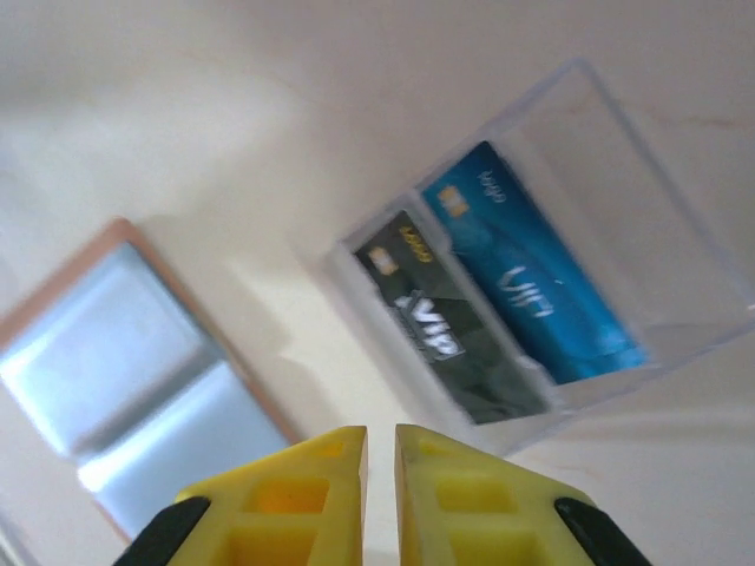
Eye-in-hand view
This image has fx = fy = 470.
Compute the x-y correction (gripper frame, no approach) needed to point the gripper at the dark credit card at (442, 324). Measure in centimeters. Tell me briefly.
It's 2.4 centimeters right and 2.4 centimeters down.

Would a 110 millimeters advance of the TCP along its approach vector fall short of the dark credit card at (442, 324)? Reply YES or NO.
NO

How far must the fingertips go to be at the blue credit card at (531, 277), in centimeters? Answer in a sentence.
The distance separating the blue credit card at (531, 277) from the fingertips is 9.6 centimeters.

